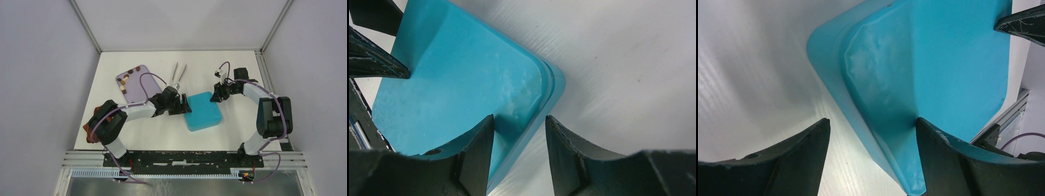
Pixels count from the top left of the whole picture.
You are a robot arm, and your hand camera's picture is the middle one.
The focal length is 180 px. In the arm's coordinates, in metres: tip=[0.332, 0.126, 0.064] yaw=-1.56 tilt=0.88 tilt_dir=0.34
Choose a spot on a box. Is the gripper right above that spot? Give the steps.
Box: pixel (460, 81)
Going straight down, the gripper lands at: (519, 118)
Offset right in the image ~ -0.059 m
Offset up in the image ~ 0.032 m
Image right, in the arm's axes = (cos(yaw), sin(yaw)) = (cos(-1.56), sin(-1.56)) = (0.011, -1.000)
Image up, in the arm's axes = (-sin(yaw), cos(yaw)) = (1.000, 0.011)
Move = offset right * image right + offset up * image up = -0.059 * (0.011, -1.000) + 0.032 * (1.000, 0.011) = (0.031, 0.059) m
New position = tip + move = (0.332, 0.126) + (0.031, 0.059) = (0.363, 0.185) m
Distance to move = sqrt(0.031**2 + 0.059**2) = 0.067 m
Lined up (within 0.02 m)? 0.067 >= 0.02, so no
